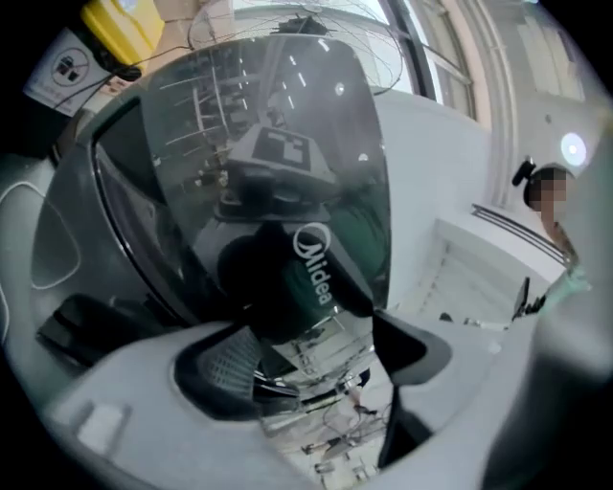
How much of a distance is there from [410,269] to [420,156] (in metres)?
1.243

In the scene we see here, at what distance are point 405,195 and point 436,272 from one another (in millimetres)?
1239

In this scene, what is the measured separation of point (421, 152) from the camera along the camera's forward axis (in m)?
0.892

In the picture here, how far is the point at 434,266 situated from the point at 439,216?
660mm

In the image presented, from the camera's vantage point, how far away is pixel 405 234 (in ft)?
4.056

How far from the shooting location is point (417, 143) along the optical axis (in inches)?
33.18

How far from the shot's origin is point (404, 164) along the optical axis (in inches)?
35.49

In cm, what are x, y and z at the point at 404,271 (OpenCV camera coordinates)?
(109.5, 33.7, 152.5)

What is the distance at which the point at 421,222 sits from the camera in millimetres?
1227

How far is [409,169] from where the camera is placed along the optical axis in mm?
936

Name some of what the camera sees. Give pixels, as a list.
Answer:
- glass door (267,173)

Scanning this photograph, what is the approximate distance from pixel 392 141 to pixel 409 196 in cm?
47.8

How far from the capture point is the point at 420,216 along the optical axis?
3.871ft

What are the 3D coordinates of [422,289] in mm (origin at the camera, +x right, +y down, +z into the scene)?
(1574, 665, 1709)

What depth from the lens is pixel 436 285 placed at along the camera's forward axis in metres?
1.529
